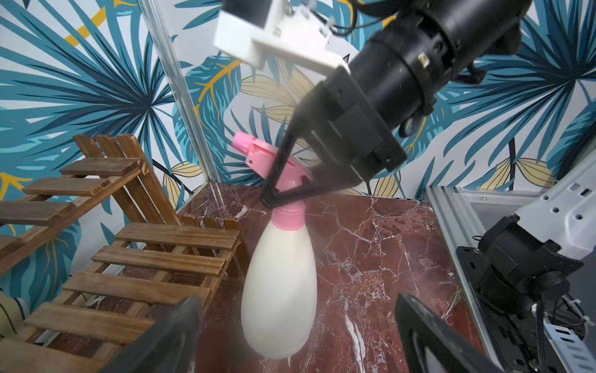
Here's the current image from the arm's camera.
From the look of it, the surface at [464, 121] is 0.507 m from the camera.
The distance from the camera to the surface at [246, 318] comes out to 0.209 m.
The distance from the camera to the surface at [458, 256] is 0.429 m.
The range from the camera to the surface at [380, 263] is 0.440 m.
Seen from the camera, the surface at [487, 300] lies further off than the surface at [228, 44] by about 0.211 m.
